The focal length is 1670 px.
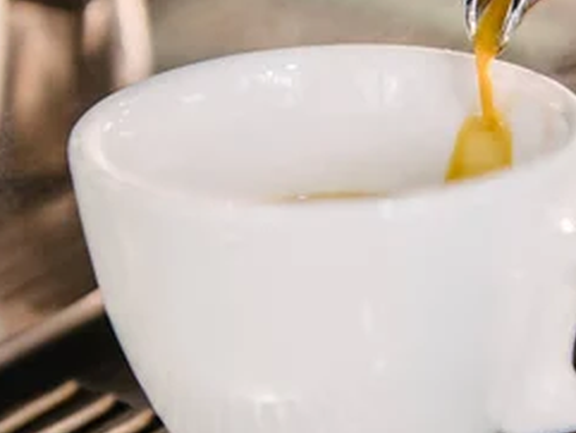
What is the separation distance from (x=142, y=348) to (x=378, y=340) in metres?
0.06

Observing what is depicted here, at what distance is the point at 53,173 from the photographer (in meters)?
0.52

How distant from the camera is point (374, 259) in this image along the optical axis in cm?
37

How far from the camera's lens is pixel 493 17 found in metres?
0.42

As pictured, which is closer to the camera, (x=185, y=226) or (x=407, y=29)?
(x=185, y=226)

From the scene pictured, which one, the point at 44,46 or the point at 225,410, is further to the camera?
the point at 44,46

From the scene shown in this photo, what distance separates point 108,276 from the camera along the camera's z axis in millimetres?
406

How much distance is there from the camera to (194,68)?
450 mm

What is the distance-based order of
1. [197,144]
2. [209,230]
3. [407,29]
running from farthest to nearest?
[407,29] → [197,144] → [209,230]

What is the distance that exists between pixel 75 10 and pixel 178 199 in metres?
0.15

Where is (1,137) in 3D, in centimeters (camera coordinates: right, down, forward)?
(-8, -2, 49)

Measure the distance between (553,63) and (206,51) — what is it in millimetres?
221

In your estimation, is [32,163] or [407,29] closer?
[32,163]

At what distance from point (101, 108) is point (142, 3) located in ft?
0.40

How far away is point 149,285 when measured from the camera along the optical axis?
1.28 feet

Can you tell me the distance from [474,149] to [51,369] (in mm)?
166

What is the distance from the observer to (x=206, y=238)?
1.22 feet

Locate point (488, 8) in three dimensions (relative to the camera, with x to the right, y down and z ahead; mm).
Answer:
(51, -53, 424)

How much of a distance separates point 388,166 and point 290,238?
4.0 inches

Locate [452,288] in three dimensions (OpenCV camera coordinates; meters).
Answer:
(0.04, 0.02, 0.39)

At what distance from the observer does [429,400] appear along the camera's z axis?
0.41 metres

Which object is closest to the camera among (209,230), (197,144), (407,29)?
(209,230)

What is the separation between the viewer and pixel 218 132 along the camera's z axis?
45 centimetres
